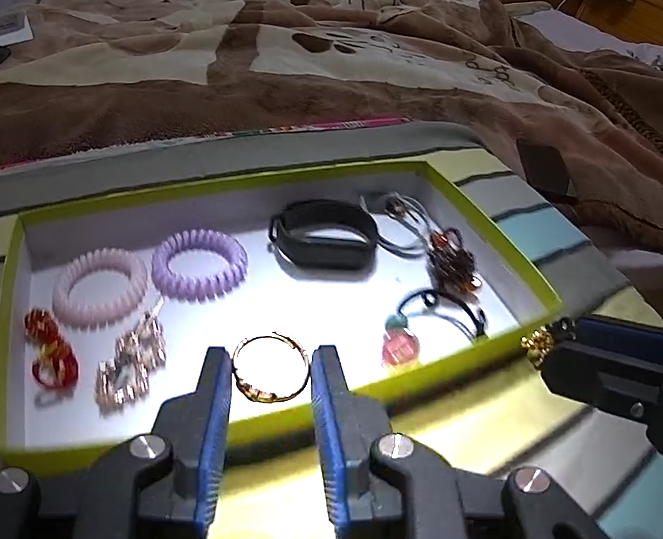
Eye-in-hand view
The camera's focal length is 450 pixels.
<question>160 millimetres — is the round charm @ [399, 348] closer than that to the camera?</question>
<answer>No.</answer>
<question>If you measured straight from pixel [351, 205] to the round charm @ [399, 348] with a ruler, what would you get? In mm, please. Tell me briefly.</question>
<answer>Pixel [351, 205] and the round charm @ [399, 348] sit about 109 millimetres from each other.</answer>
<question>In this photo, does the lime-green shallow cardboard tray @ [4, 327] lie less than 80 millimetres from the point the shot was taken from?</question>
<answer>No.</answer>
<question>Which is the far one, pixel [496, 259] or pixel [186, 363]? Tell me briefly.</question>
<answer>Of the two, pixel [496, 259] and pixel [186, 363], the farther is pixel [496, 259].</answer>
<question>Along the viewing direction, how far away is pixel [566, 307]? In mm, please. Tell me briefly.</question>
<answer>Pixel [566, 307] appears at a camera distance of 273 millimetres.</answer>
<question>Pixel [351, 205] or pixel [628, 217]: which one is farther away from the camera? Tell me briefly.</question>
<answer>Comparing how far pixel [351, 205] and pixel [628, 217] are from the camera, the farther is pixel [628, 217].</answer>
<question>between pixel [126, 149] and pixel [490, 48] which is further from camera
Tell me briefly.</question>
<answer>For pixel [126, 149] versus pixel [490, 48], the deeper object is pixel [490, 48].</answer>
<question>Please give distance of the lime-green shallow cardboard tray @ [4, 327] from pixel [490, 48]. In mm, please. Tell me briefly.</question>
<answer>Pixel [490, 48] lies at a distance from the lime-green shallow cardboard tray @ [4, 327] of about 1208 millimetres.</answer>
